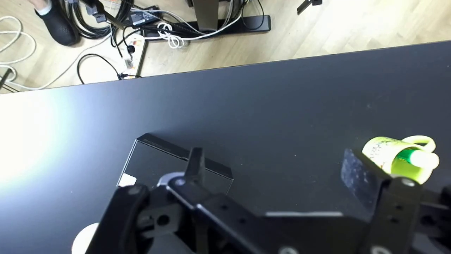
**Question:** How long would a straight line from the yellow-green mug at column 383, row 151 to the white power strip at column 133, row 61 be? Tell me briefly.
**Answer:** About 46.0 inches, straight-line.

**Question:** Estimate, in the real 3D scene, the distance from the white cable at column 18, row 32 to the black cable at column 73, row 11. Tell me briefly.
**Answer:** Around 11.6 inches, point to point.

